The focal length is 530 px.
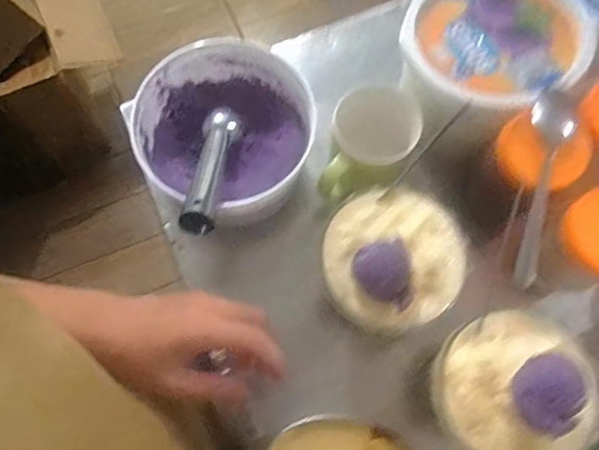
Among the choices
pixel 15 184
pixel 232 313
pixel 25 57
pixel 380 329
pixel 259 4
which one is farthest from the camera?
pixel 259 4

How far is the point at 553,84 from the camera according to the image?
484 millimetres

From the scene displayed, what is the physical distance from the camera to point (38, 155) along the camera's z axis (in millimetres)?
1337

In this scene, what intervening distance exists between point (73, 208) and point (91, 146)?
0.192 m

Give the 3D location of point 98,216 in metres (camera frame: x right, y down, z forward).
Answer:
(-0.552, -0.023, 1.448)

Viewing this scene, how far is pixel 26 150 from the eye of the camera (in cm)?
130.6

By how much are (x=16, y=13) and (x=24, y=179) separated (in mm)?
436

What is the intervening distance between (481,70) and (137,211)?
1133mm

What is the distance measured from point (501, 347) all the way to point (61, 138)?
1233mm

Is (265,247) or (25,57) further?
(25,57)

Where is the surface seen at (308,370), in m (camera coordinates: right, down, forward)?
(0.009, 0.146, 0.541)

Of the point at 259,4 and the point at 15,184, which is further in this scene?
the point at 259,4

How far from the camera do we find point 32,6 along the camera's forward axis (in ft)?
3.741

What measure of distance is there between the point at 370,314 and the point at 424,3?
0.317m

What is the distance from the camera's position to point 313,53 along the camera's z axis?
63.4cm

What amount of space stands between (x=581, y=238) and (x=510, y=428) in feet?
0.525

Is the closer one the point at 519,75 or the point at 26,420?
the point at 26,420

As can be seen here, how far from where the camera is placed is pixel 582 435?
40.9 centimetres

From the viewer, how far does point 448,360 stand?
16.94 inches

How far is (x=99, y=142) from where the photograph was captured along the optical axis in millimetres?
1412

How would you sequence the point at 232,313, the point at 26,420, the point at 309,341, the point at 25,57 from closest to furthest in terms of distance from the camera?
the point at 26,420
the point at 232,313
the point at 309,341
the point at 25,57

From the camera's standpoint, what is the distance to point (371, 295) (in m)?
0.431

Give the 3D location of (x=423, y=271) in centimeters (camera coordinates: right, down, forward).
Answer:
(10.1, 3.8, 44.1)
